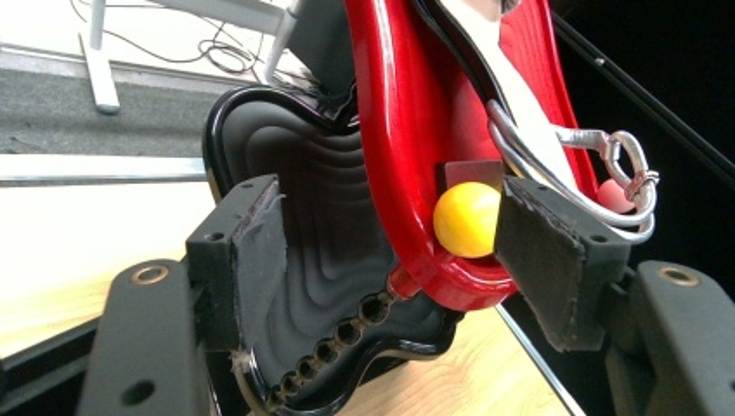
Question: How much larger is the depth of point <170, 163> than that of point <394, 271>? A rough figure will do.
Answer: 44 in

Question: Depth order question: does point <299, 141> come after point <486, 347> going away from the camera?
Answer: no

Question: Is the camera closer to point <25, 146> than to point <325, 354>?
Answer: no

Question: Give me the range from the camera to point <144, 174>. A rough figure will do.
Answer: 48 in

